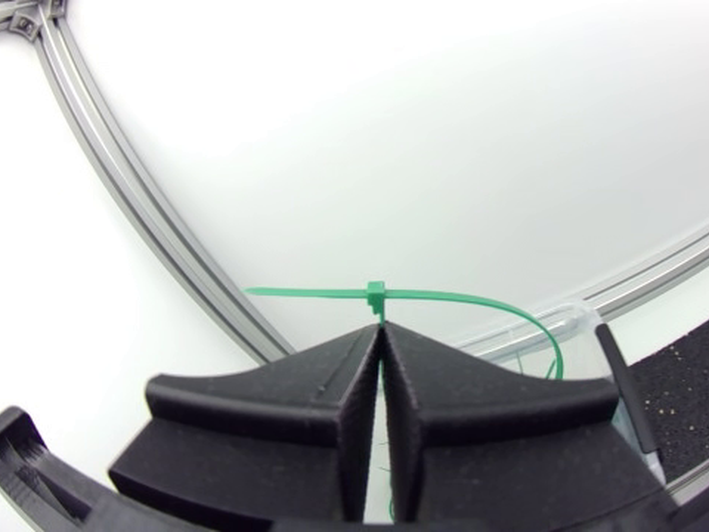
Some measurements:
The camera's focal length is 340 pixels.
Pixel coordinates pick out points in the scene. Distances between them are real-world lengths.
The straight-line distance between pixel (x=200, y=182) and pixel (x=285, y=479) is 38.4 cm.
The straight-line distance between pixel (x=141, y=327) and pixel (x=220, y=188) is 18.4 cm.
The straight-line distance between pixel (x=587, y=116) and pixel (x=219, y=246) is 45.1 cm.
